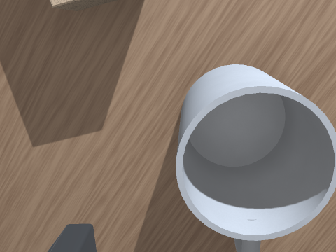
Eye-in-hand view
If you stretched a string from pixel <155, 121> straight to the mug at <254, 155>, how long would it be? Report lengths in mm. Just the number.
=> 75
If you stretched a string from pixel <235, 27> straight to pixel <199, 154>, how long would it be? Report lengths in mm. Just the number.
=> 89
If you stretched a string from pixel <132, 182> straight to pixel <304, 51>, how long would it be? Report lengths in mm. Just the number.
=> 152
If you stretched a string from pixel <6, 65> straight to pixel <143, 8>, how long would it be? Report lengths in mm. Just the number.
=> 101
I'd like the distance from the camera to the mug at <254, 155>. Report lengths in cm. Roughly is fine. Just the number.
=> 26
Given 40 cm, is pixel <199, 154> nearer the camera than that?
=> yes
